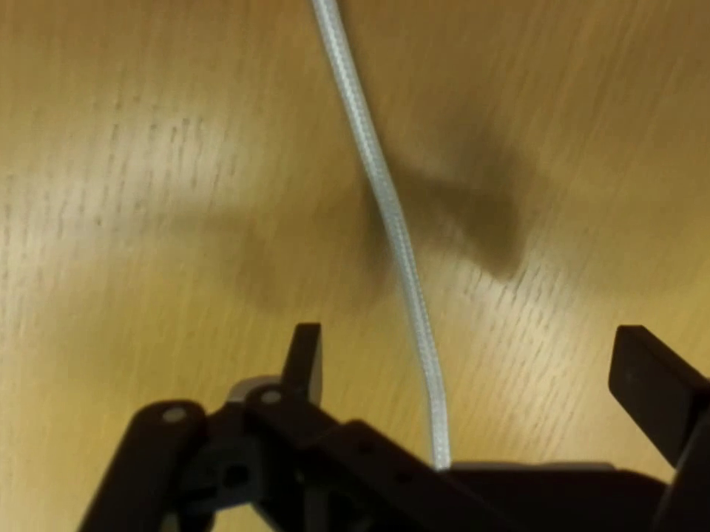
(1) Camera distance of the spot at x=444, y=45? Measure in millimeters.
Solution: ~165 millimeters.
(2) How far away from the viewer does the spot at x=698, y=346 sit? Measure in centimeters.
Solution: ~21.3 centimeters.
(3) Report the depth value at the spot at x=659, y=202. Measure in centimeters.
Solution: ~19.0 centimeters.
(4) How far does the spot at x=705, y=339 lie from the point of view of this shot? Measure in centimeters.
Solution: ~21.2 centimeters.
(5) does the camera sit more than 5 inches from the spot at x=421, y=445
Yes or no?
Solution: Yes.
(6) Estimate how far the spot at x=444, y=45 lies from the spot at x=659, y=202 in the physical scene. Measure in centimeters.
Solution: ~9.5 centimeters.
